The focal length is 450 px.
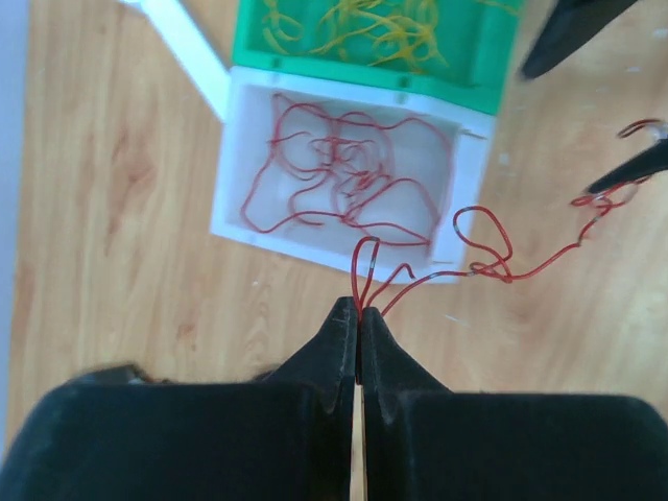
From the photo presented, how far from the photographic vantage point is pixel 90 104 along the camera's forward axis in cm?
46.6

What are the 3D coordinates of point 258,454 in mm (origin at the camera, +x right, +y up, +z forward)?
(-5, -14, 32)

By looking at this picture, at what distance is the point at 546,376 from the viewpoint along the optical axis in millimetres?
342

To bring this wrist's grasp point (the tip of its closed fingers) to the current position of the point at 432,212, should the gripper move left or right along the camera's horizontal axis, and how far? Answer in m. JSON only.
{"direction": "right", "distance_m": 0.069}

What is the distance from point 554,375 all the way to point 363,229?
0.624ft

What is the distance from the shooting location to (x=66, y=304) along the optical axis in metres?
0.519

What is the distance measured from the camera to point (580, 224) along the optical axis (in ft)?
1.045

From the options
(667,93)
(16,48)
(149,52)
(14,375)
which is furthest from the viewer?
(14,375)

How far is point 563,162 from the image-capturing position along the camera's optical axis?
317mm

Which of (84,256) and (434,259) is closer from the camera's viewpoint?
(434,259)

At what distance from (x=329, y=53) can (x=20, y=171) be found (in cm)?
38.3

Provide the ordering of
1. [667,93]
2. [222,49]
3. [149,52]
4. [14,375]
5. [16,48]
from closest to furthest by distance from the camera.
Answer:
1. [667,93]
2. [222,49]
3. [149,52]
4. [16,48]
5. [14,375]

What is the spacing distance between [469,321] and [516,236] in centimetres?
7.8

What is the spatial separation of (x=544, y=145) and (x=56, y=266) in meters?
0.509

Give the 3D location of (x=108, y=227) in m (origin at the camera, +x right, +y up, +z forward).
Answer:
(-0.234, 0.024, 0.481)

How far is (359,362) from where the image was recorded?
96 millimetres

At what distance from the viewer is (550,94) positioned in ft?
1.030

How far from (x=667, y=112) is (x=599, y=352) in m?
0.176

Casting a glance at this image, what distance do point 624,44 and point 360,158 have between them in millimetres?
202

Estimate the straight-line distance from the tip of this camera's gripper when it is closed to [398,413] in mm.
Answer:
110

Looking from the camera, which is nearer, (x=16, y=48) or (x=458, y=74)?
(x=458, y=74)

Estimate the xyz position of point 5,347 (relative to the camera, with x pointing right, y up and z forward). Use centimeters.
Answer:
(-39.4, -11.6, 56.1)

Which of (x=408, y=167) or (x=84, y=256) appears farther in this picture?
(x=84, y=256)

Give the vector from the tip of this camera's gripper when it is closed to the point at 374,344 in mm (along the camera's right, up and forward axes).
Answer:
(0, -1, -48)

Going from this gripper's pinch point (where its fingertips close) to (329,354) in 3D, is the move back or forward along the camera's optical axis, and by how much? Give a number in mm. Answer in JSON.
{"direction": "back", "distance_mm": 52}

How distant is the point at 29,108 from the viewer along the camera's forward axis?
49.5cm

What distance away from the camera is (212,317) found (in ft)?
1.477
